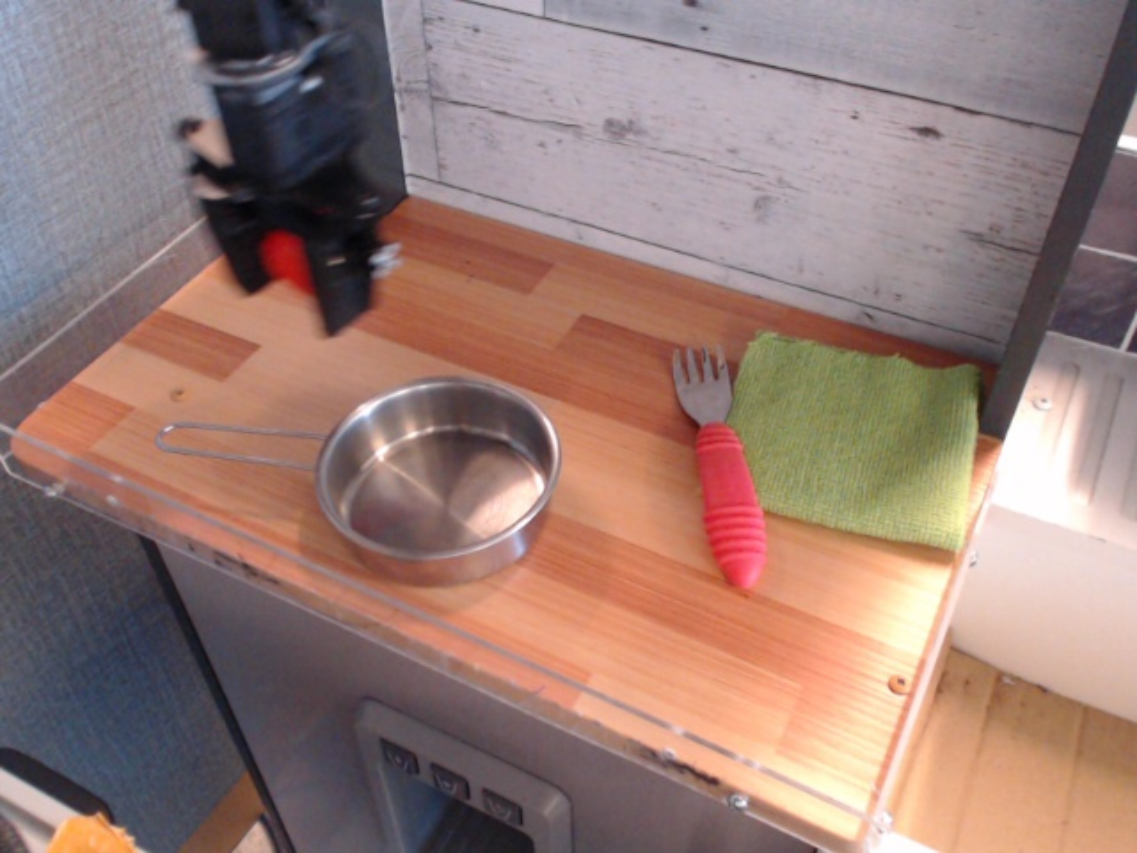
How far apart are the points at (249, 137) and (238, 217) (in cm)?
5.2
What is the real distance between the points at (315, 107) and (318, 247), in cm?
4.9
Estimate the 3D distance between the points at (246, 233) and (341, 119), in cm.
6.8
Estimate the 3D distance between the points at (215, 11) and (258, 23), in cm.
1.4
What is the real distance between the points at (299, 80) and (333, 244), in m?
0.058
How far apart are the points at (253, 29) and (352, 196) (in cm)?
6.5
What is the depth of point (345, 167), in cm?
40.1
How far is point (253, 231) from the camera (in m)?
0.439
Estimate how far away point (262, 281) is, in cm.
45.4
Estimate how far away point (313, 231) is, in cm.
40.7
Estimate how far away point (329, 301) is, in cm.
41.3
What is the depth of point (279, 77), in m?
0.359
